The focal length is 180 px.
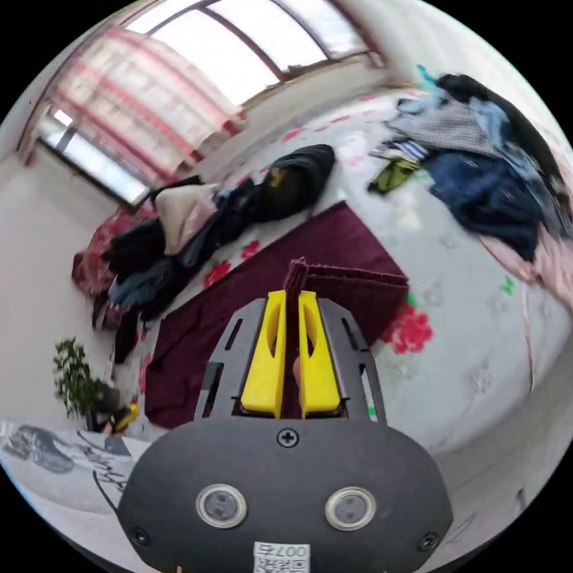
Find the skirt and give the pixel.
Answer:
(254, 297)

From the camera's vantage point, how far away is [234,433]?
41mm

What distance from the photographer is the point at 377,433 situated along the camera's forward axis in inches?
1.58

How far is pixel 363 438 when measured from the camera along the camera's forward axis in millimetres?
39

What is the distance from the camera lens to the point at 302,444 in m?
0.040

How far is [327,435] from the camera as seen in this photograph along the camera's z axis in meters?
0.041

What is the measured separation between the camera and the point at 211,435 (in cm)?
4.0

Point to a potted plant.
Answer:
(73, 381)
